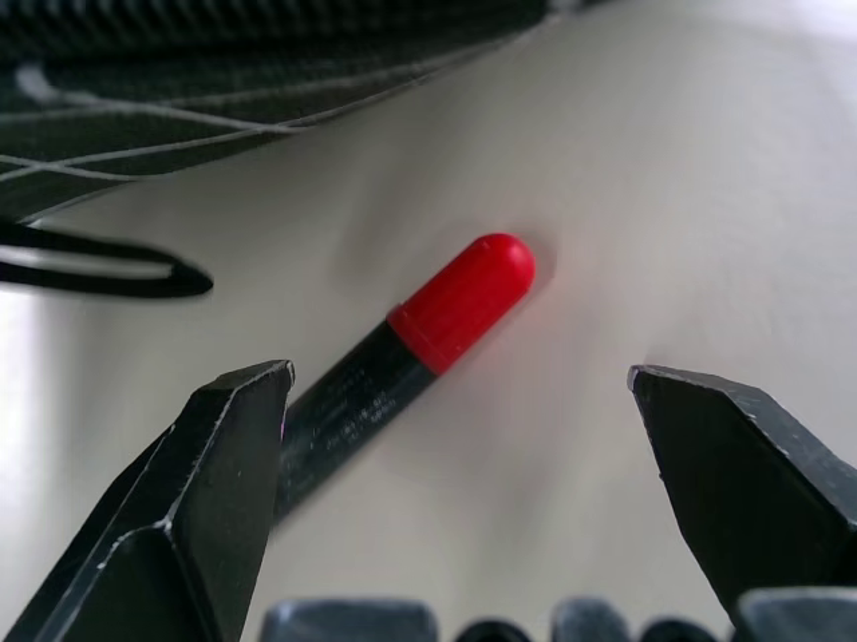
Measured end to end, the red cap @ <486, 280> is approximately 0.034 metres.
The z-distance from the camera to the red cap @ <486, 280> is 0.115 metres.
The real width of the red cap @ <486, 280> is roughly 0.016 metres.
